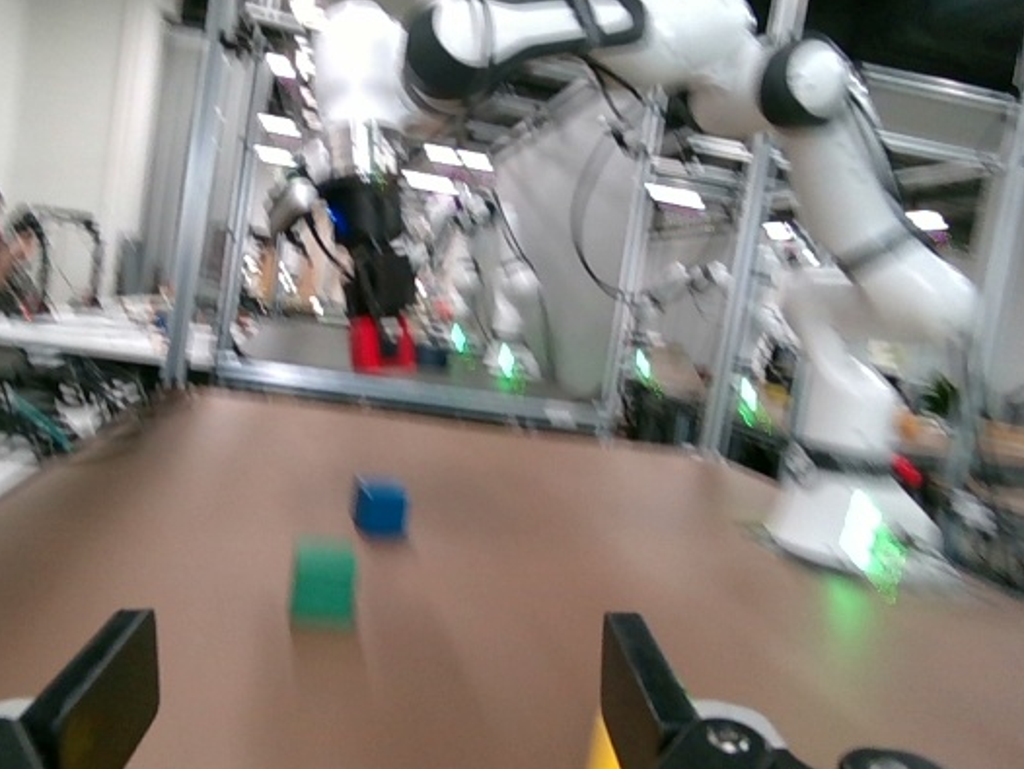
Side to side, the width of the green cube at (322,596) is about 0.05 meters.
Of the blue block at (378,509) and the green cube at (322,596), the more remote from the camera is the blue block.
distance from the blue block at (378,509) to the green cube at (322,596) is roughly 0.23 meters
